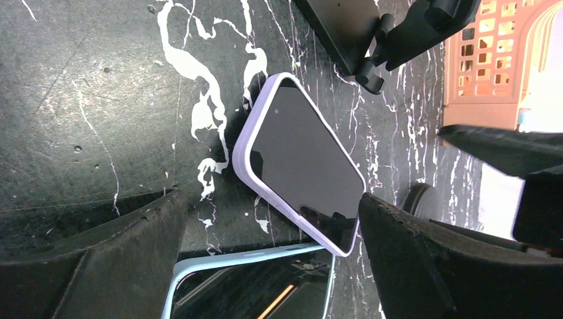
From the camera's viewpoint, the farther of the spot at pixel (391, 155) and the spot at pixel (73, 80) is the spot at pixel (391, 155).
Looking through the camera, the spot at pixel (554, 147) is about 130 millimeters away.
The Euclidean distance from the spot at pixel (391, 155) to the spot at pixel (401, 141) measures 29 millimeters.
The range from the camera to the spot at pixel (401, 141) is 341 millimeters.
